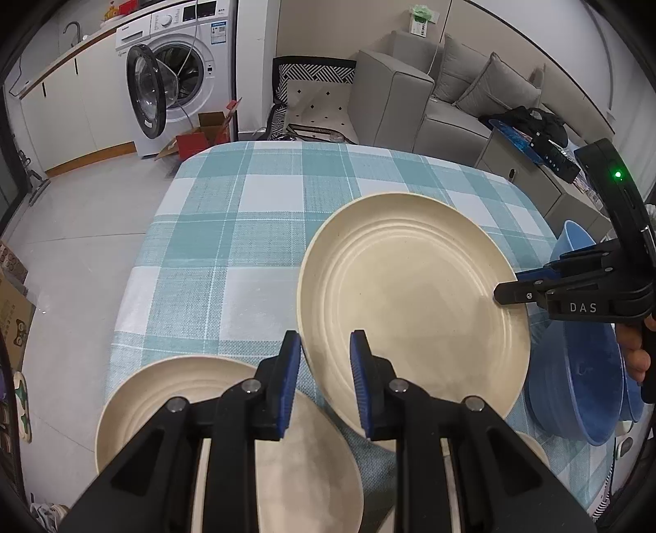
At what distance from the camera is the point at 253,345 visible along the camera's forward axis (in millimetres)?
190

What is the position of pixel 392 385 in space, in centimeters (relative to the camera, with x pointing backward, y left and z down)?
(-7.7, -2.2, 3.8)

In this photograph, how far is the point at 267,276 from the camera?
228mm

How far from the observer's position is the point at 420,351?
0.529ft

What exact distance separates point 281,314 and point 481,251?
190 millimetres

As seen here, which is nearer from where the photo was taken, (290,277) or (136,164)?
(290,277)

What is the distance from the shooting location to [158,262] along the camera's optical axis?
0.715ft

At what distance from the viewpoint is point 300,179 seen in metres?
0.315

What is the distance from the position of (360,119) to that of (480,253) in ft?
4.209

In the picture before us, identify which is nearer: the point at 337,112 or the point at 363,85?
the point at 363,85

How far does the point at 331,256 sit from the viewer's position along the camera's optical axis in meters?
0.172

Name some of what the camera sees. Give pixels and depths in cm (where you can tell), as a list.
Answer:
- washing machine [175, 78]
- large cream plate [411, 298]: 17.9 cm
- teal checked tablecloth [230, 255]: 23.5 cm

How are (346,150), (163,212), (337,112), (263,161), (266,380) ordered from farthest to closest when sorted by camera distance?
1. (337,112)
2. (346,150)
3. (263,161)
4. (163,212)
5. (266,380)

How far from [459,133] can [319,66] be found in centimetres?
98.8

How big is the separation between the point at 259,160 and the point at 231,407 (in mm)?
343

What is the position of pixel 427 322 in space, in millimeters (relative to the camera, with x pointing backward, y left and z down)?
(-173, -74, 37)

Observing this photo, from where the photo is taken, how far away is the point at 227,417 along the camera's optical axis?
61 mm

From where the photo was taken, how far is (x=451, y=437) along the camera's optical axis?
62 mm
